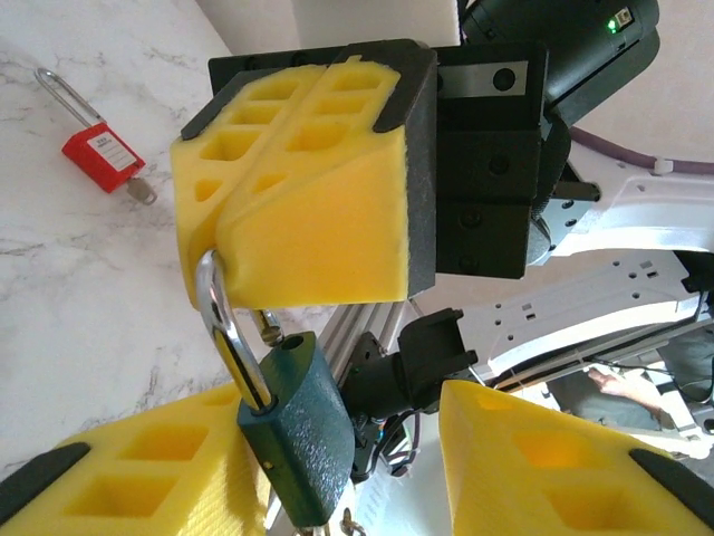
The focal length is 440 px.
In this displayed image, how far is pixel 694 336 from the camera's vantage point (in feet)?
2.13

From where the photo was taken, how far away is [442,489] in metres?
0.57

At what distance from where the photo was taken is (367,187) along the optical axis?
75 mm

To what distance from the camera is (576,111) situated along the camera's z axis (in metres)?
0.20

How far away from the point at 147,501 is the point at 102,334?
0.880 feet

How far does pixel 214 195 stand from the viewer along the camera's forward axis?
0.244 feet

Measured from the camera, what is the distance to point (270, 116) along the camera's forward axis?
0.10m

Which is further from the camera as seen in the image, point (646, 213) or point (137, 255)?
point (137, 255)

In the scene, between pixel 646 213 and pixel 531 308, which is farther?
pixel 531 308

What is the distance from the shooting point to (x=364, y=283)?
81 mm

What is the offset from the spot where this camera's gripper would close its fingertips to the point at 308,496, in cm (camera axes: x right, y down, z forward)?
(-0.9, 1.2, -1.7)

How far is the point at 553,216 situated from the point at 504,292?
0.54 meters

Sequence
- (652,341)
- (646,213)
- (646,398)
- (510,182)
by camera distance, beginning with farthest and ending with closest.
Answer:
1. (646,398)
2. (652,341)
3. (646,213)
4. (510,182)

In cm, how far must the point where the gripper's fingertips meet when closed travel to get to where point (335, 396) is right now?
0.7

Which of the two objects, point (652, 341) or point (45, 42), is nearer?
point (45, 42)

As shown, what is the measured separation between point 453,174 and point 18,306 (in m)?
0.27

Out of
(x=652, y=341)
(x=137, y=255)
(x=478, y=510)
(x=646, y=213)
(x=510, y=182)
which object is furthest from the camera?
(x=652, y=341)

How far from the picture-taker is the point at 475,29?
175 millimetres

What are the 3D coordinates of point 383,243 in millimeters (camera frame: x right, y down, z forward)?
(5, -4, 80)

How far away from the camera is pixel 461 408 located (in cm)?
7.9

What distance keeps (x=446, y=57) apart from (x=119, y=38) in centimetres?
45.9

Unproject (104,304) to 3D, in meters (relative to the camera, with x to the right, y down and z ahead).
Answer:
(-0.175, 0.026, 0.301)

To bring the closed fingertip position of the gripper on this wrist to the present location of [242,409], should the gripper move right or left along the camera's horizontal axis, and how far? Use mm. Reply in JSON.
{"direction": "left", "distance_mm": 21}

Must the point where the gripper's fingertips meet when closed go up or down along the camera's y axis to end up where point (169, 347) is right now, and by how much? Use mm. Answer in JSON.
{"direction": "down", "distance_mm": 32}

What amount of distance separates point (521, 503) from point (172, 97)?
0.53m

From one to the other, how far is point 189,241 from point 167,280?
316 millimetres

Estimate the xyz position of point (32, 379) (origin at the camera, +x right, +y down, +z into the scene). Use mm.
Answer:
(-183, 64, 245)
